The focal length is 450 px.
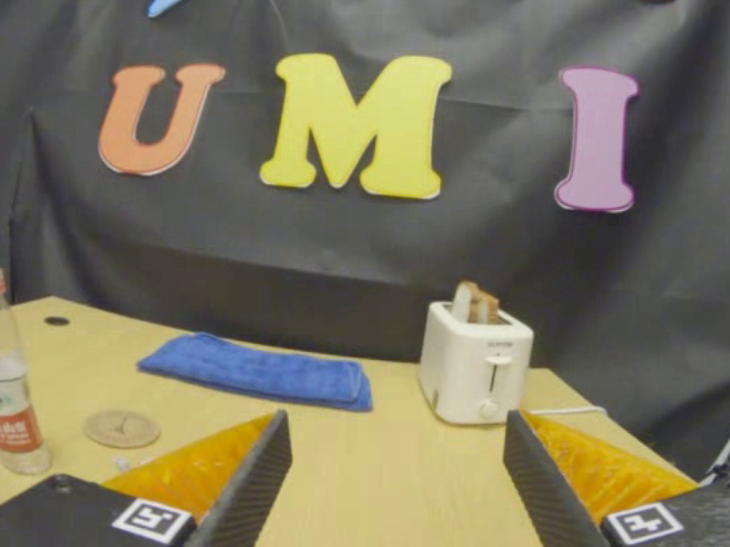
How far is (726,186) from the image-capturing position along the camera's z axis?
0.60m

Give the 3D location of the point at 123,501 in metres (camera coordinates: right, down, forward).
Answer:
(-0.058, 0.064, 0.079)

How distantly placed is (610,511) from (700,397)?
2.799 ft

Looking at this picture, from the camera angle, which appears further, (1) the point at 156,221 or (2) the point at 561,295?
(1) the point at 156,221

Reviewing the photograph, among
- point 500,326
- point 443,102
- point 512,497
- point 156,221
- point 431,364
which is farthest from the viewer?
point 156,221

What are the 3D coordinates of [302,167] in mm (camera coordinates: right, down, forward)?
(-125, -234, 830)

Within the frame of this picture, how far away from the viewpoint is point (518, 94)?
73.6 centimetres

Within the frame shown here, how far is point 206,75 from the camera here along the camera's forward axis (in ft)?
2.83

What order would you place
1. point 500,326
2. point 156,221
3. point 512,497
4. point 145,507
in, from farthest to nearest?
1. point 156,221
2. point 500,326
3. point 512,497
4. point 145,507

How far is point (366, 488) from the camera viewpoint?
42.3 cm

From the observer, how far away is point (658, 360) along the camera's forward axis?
2.290 feet

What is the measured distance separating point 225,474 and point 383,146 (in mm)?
776

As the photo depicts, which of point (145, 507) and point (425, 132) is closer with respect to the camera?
point (145, 507)

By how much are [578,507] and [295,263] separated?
0.78 metres

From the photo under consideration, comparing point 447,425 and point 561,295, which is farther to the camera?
point 561,295

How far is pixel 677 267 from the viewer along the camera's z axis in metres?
0.67

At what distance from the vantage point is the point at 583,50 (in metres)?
0.69

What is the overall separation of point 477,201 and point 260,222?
1.390 feet

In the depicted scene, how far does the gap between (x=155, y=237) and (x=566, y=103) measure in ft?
2.96

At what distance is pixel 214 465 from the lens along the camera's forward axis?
116mm

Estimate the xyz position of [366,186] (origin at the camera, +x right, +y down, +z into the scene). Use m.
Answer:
(0.001, -0.188, 0.818)

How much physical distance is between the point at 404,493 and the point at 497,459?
14.5 centimetres

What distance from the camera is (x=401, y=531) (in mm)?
347
